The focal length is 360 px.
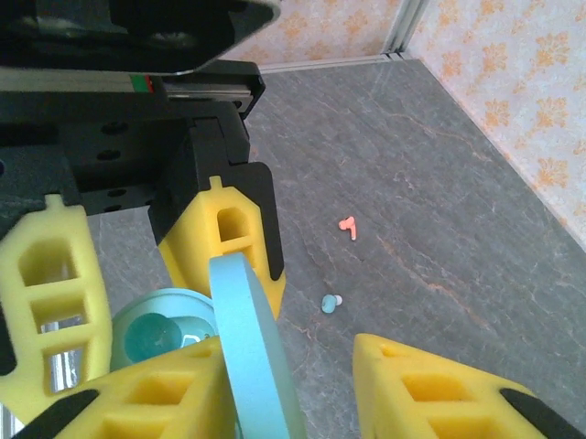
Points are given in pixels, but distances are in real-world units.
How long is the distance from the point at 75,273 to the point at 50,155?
0.094ft

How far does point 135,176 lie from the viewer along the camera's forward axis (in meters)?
0.123

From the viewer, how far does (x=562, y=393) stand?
1.364ft

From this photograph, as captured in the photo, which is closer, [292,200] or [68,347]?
[68,347]

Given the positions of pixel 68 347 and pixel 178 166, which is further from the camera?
pixel 178 166

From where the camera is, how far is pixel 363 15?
72.5 cm

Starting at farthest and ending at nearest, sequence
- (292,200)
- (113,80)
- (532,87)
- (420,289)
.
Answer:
(532,87) → (292,200) → (420,289) → (113,80)

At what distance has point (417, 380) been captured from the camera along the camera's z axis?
2.77 inches

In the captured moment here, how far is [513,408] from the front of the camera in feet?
0.189

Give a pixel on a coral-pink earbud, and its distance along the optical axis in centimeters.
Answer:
(347,225), 48.1 centimeters

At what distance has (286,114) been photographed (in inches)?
23.26

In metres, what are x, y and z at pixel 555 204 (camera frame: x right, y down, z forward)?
(0.424, -0.020, 0.581)

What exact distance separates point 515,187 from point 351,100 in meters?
0.317

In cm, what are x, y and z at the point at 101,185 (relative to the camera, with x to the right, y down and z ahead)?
(-6.6, -1.1, 12.1)

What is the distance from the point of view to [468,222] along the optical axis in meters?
0.534

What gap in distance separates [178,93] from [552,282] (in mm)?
574

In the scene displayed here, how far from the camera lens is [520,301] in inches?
18.68
